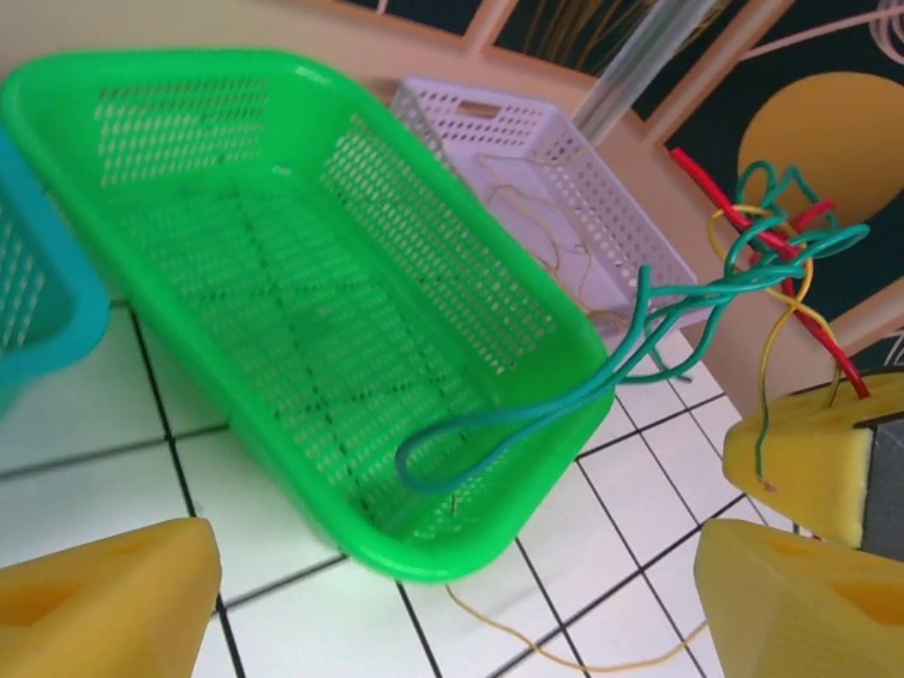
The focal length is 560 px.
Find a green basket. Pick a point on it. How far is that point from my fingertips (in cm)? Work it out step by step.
Where the fingertips would meet: pixel (457, 545), depth ~ 9.4 cm
Green basket: pixel (343, 297), depth ~ 45.0 cm
Forward = object depth - fingertip depth = 45.0 - 9.4 = 35.6 cm
Right of the fingertips ~ -8.6 cm
Down from the fingertips ~ -7.0 cm
Straight-line distance = sqrt(forward**2 + right**2 + down**2) = sqrt(35.6**2 + (-8.6)**2 + (-7.0)**2) = 37.3 cm
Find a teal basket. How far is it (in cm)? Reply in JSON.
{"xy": [54, 307], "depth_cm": 24.5}
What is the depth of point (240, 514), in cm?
32.0
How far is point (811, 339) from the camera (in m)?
0.640
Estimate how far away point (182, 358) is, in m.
0.261
